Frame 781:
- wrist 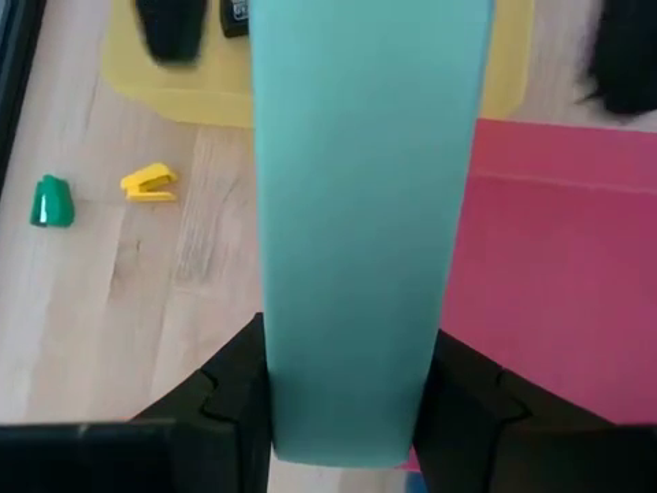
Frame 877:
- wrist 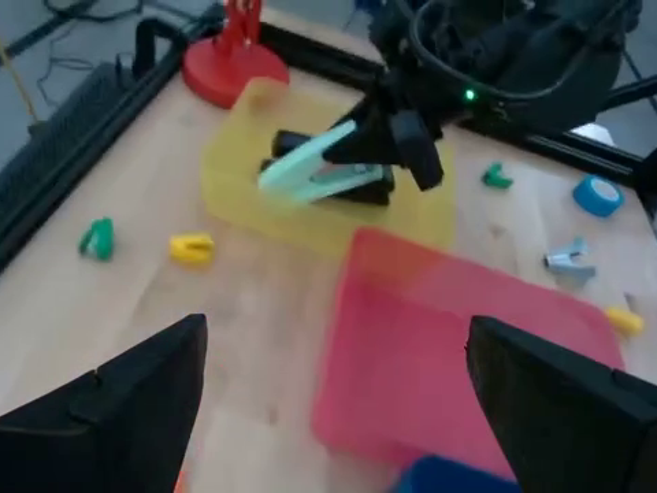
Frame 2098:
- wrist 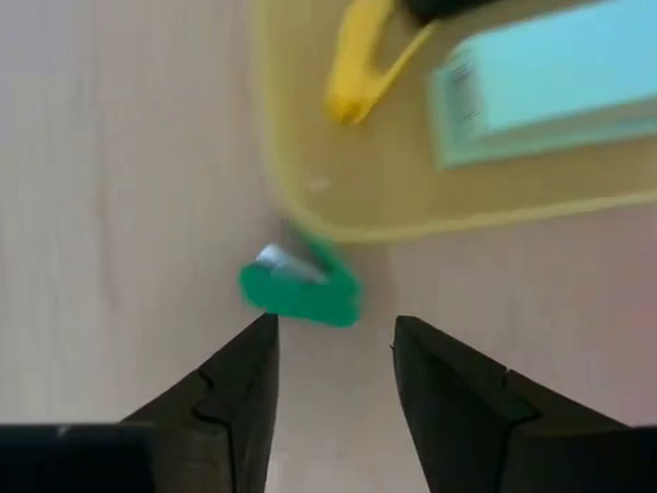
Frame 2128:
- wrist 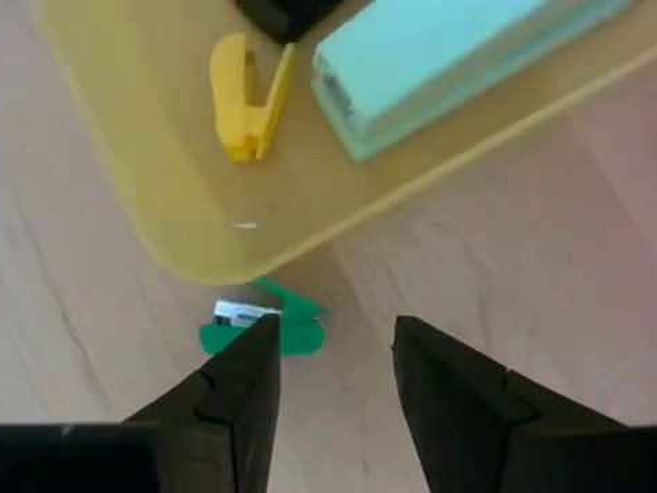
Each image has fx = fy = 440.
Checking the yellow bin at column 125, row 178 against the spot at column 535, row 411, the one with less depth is the spot at column 535, row 411.
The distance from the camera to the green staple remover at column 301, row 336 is 0.142 m.
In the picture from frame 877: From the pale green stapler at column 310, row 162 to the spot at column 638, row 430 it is 0.364 m.
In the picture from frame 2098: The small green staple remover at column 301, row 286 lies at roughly 0.141 m from the camera.
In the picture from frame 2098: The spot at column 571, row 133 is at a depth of 0.133 m.
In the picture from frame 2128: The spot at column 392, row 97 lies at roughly 0.114 m from the camera.
